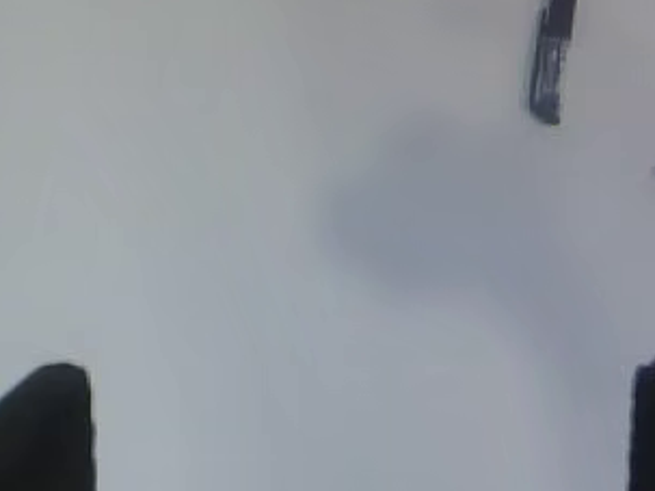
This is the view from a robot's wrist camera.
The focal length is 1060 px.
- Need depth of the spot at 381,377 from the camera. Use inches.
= 14.9
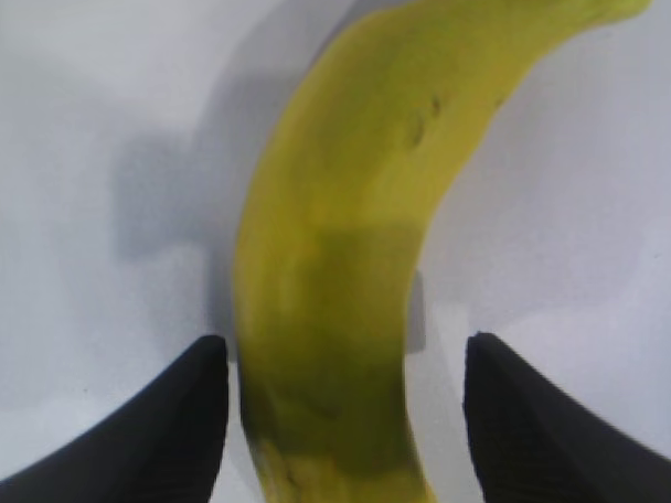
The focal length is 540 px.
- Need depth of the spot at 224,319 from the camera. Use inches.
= 5.2
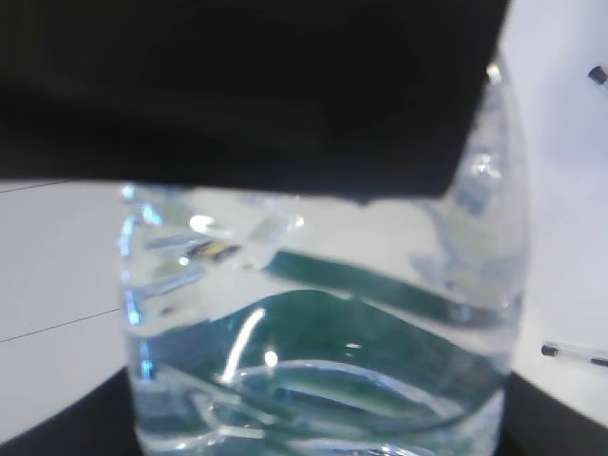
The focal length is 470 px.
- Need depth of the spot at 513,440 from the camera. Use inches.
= 2.5
